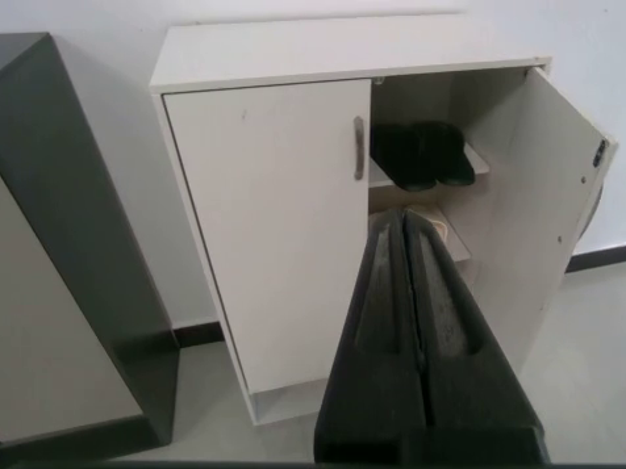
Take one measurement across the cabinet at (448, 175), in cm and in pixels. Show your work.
Real size ≈ 50.7 cm
Opposite edges: (194, 230), (613, 140)
Size in the image = sqrt((613 - 194)^2 + (230 - 140)^2) = 429 px
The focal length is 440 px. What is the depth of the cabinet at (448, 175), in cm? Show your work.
Distance from the camera = focal length * real size / size in the image = 440 * 50.7 / 429 = 52.0 cm
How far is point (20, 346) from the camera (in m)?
0.626
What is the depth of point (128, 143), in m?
0.746
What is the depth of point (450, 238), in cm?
85.9
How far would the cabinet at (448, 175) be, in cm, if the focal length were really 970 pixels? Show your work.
Distance from the camera = focal length * real size / size in the image = 970 * 50.7 / 429 = 114.6 cm
